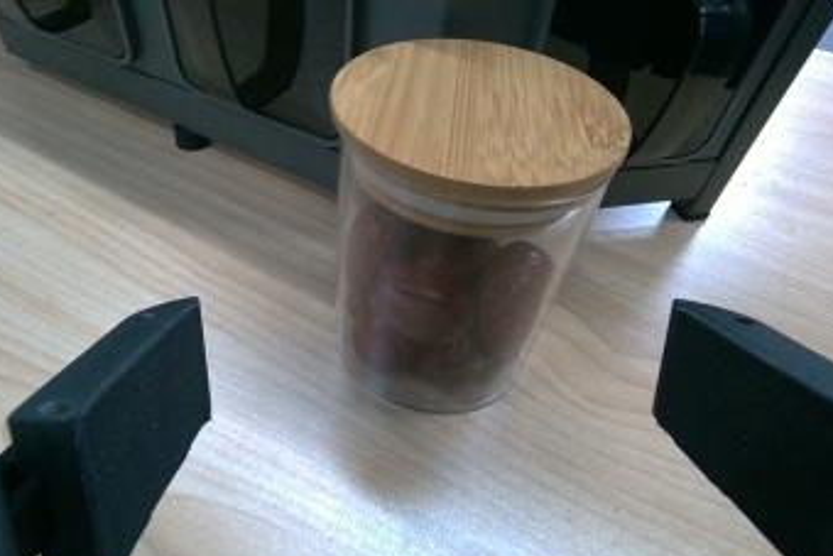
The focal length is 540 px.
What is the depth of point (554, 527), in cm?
12.4
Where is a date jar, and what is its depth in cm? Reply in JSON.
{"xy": [483, 131], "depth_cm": 10.2}
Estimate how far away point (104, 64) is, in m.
0.222
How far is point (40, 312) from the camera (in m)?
0.161
